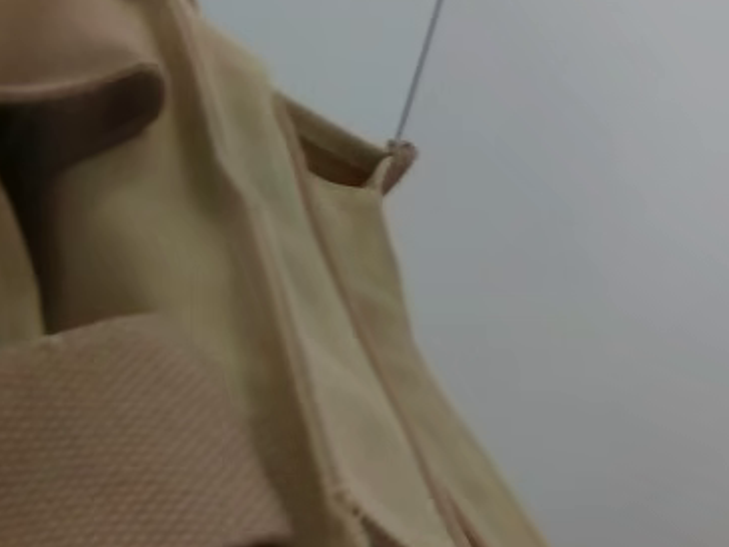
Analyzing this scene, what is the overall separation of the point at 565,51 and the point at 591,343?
0.498 ft

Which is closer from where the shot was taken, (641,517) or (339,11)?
(641,517)

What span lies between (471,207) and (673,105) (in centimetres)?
10.9

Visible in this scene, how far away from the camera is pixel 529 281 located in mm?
592

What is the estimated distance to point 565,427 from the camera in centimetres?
56.7

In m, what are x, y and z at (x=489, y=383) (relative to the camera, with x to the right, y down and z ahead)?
(0.061, 0.054, 0.593)

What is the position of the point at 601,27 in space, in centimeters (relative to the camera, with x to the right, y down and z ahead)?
(11.8, -12.3, 61.0)

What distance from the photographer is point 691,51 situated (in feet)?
1.92

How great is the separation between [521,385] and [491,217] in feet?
0.29

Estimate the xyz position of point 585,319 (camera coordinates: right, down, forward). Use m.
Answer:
(0.105, 0.022, 0.574)

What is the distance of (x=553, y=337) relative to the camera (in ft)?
1.90

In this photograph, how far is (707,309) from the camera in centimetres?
54.8

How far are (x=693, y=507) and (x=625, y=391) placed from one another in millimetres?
60

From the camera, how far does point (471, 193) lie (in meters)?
0.62

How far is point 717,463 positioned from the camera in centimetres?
52.9

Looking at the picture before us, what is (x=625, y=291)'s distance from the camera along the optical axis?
1.861ft

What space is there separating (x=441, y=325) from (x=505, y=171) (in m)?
0.08

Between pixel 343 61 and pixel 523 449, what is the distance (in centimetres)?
24.1

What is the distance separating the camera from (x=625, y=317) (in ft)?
1.85
